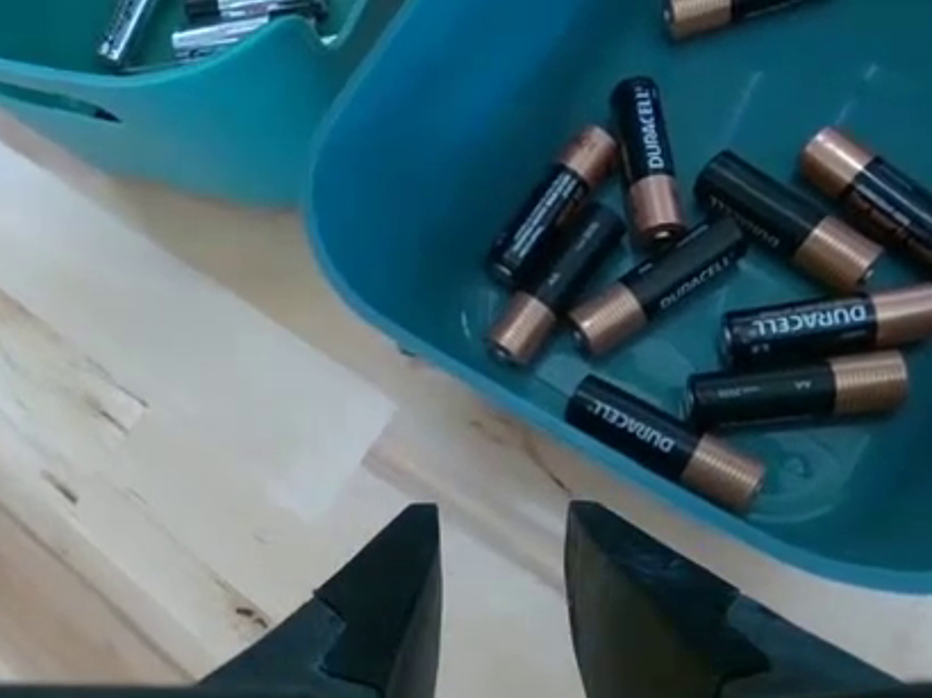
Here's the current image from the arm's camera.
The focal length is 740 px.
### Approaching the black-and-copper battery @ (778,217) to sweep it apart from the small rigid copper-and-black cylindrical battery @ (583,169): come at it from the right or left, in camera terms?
Left.

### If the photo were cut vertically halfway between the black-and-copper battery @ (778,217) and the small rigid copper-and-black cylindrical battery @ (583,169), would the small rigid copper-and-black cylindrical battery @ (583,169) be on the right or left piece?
Left.

